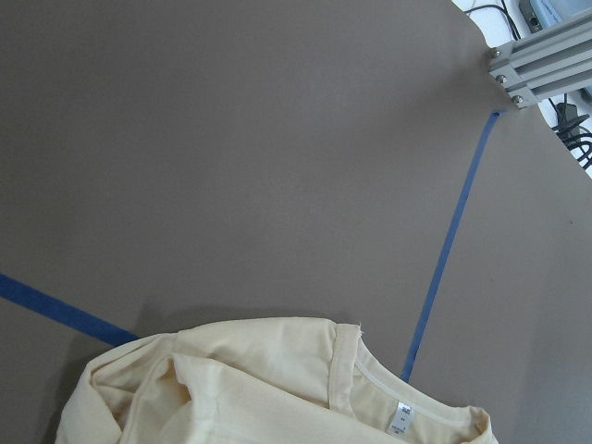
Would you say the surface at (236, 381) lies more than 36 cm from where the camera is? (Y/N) N.
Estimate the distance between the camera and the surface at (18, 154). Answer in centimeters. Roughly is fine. About 22 cm from the camera.
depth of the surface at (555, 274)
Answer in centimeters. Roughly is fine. Roughly 49 cm from the viewpoint.
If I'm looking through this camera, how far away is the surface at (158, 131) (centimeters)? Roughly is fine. 26 cm.
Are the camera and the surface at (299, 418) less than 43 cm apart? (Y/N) Y.
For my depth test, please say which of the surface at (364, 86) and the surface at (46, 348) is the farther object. The surface at (364, 86) lies farther out.
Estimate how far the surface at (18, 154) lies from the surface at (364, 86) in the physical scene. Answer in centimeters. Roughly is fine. Roughly 25 cm in a straight line.
